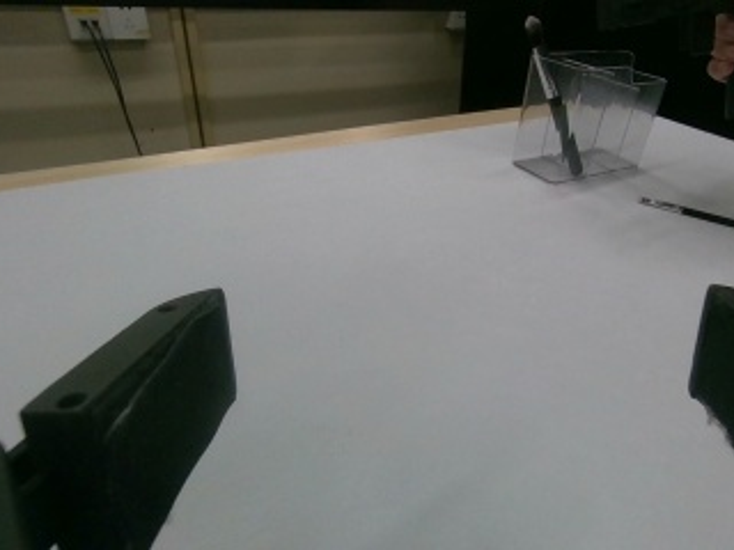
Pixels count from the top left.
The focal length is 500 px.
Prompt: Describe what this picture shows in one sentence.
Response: Two dark gripper fingers reach over a pale table where a clear divided container holds a brush, with another slender dark-handled item lying nearby and a wall socket with cables in the background.

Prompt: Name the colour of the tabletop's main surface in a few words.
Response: White or pale grey

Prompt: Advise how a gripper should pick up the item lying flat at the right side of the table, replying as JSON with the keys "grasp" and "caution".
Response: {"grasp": "Close the jaws gently across the thin handle, with the fingers on either side of it.", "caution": "Approach slowly from above so the slim handle doesn't roll away, and avoid knocking the clear container nearby."}

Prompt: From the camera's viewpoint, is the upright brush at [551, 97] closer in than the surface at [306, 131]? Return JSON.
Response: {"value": true}

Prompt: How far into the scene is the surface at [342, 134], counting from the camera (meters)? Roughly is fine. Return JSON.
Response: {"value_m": 0.58}

